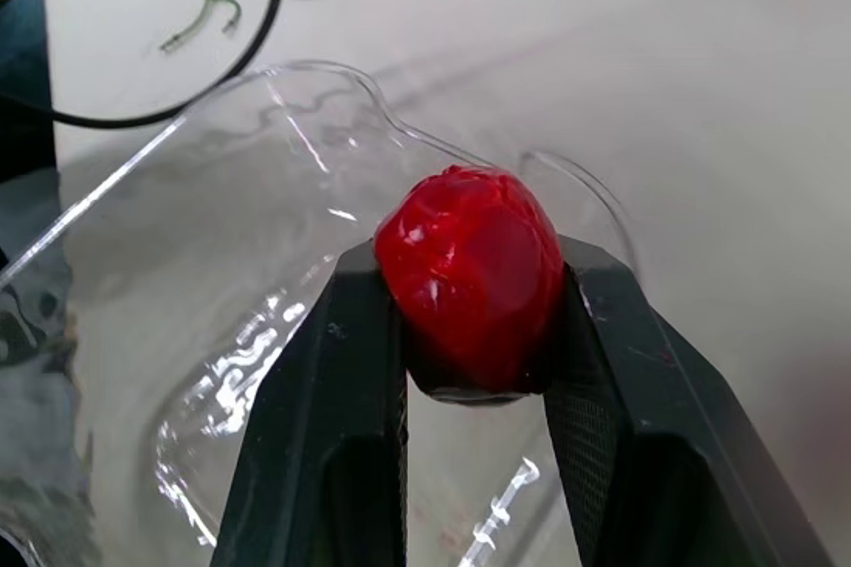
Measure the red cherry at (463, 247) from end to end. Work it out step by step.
True span: about 2.5 cm
Opposite edges: (417, 184), (535, 347)
Span in the image = sqrt((535 - 417)^2 + (347 - 184)^2) = 201 px
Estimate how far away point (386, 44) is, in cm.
30.7
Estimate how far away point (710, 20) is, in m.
0.266
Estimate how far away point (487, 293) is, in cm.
6.8
